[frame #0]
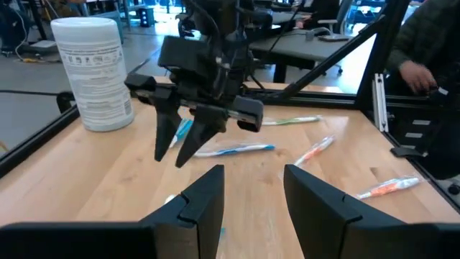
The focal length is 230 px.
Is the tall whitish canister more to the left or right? left
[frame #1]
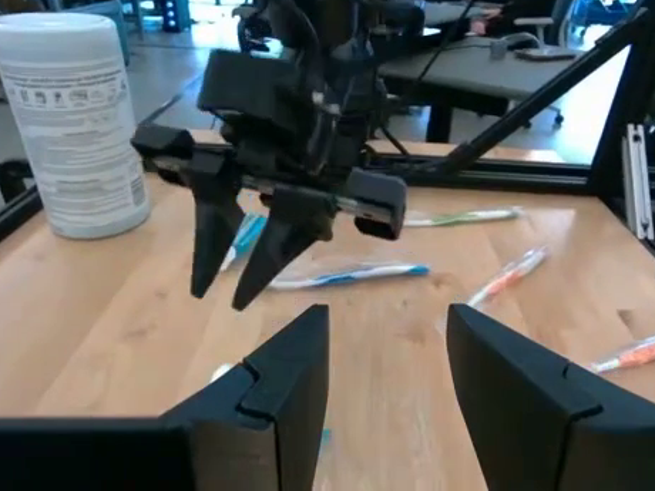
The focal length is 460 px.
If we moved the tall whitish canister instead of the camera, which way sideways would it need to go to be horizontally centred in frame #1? right
